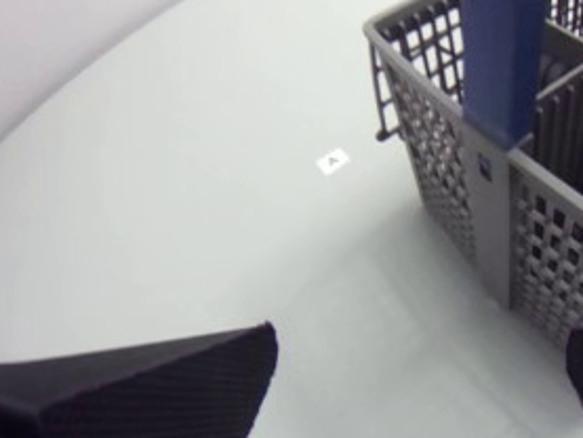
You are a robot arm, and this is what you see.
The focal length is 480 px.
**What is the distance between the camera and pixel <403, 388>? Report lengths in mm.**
204

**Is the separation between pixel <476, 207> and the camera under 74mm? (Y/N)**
N.

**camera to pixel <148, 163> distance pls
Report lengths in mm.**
368

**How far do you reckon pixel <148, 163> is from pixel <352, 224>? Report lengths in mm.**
188

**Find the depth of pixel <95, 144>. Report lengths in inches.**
16.5

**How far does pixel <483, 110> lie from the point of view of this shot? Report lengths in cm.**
11.2

